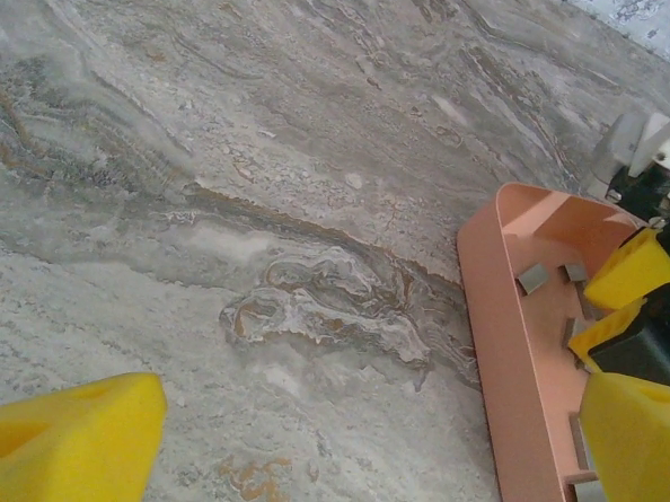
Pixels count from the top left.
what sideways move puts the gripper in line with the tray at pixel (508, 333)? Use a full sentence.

The side offset from the fingertips to the tray at pixel (508, 333) works out to 6.6 cm right.

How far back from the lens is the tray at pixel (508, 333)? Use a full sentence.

The image puts the tray at pixel (508, 333) at a depth of 21.4 cm.

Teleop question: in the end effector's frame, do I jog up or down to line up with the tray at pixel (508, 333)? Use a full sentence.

In the end effector's frame, the vertical direction toward the tray at pixel (508, 333) is down.

